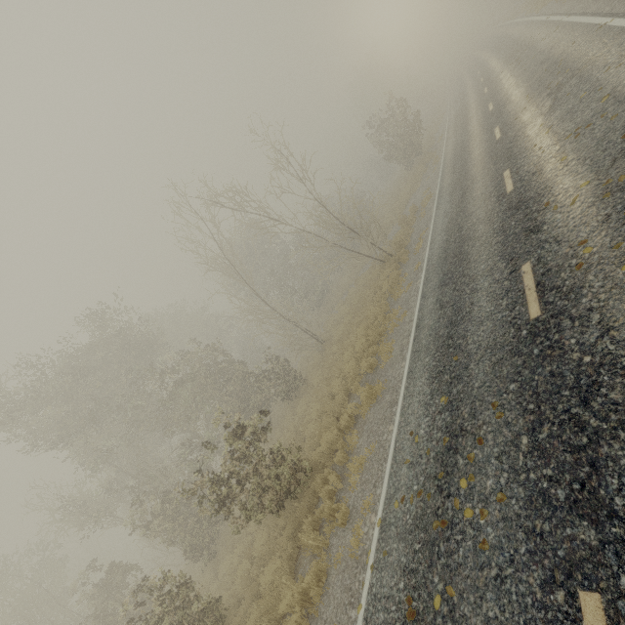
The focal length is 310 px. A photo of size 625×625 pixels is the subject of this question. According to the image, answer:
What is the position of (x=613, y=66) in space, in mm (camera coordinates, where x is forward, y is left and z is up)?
(7293, -7031, 5732)

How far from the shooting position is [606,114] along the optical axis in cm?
642

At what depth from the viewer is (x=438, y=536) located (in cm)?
436

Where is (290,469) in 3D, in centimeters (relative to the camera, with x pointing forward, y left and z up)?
(907, 64, -455)

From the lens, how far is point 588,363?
3.80 m

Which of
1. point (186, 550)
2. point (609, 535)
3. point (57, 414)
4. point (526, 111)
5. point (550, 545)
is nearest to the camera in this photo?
point (609, 535)

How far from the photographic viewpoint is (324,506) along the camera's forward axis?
784 centimetres

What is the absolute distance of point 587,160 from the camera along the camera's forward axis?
20.0 feet

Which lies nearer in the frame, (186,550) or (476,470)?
(476,470)

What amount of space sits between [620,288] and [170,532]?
57.3 ft

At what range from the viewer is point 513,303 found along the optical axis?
5.67 meters

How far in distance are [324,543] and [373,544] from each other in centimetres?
208

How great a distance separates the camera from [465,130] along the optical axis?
17.9 m

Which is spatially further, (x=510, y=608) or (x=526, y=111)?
(x=526, y=111)

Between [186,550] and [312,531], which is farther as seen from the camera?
[186,550]

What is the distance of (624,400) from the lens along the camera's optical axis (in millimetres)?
3238

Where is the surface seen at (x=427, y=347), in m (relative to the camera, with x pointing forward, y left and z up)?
(7.78, -2.86, -0.86)

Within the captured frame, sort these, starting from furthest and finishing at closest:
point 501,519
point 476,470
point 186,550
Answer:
point 186,550
point 476,470
point 501,519

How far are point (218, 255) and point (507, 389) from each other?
47.9 ft

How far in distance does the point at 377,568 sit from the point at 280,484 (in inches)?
175

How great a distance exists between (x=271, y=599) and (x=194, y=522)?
9717 mm

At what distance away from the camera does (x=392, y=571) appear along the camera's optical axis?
482cm
